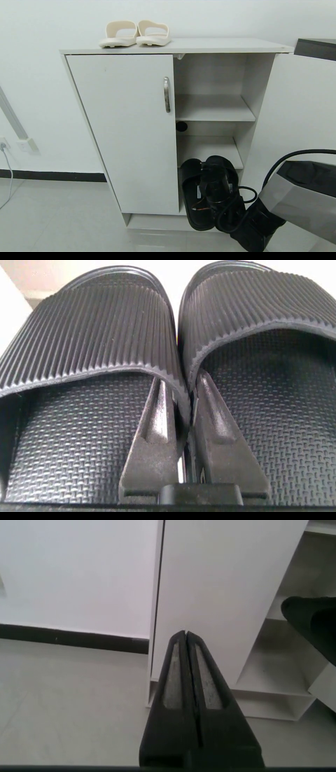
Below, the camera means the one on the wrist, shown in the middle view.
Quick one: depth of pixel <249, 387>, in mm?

It's 147 mm away.

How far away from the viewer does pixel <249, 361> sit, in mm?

Roughly 153 mm from the viewpoint.

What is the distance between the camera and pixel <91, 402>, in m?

The camera is 0.129 m from pixel <91, 402>.

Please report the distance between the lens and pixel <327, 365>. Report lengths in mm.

The depth is 149 mm.

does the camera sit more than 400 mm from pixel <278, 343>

no

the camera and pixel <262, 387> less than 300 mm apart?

yes

